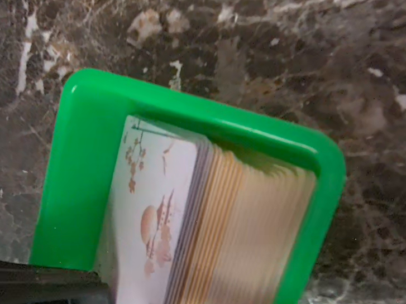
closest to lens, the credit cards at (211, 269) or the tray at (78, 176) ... The credit cards.
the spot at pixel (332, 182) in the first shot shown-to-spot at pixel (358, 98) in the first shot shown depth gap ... 42 mm.
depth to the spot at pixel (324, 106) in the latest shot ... 146 mm.
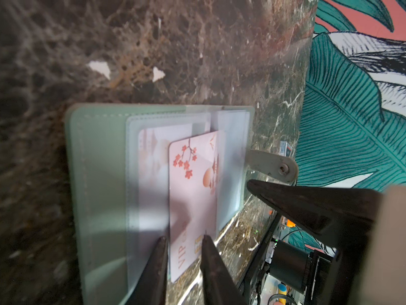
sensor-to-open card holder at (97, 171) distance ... 60 mm.
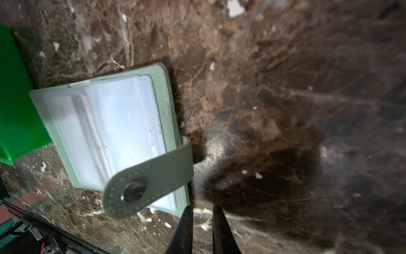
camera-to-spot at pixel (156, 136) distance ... 95 mm.
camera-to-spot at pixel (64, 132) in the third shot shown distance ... 137 mm.
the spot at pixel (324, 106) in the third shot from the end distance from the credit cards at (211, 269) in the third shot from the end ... 68 mm.
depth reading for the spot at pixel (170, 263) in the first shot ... 121 mm.
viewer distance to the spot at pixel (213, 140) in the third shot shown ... 87 mm.
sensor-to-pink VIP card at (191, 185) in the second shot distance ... 108 mm.
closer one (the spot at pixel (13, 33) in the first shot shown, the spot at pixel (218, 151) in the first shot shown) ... The spot at pixel (218, 151) in the first shot shown.
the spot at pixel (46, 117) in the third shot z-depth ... 140 mm.
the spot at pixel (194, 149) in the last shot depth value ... 95 mm.
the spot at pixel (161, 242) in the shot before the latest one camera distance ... 86 mm.
